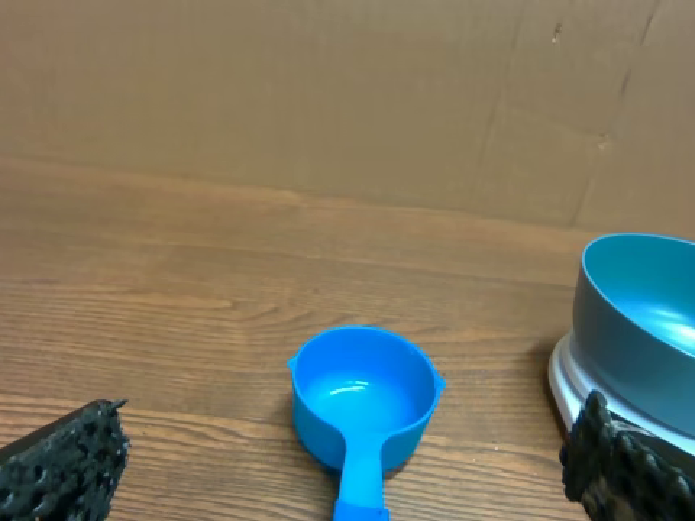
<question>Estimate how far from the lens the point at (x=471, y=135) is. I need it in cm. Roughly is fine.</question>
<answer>It's about 58 centimeters away.</answer>
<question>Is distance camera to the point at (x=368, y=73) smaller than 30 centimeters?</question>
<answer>no</answer>
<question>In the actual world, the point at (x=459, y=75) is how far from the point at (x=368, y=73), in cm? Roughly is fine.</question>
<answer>It comes to 11 centimeters.</answer>
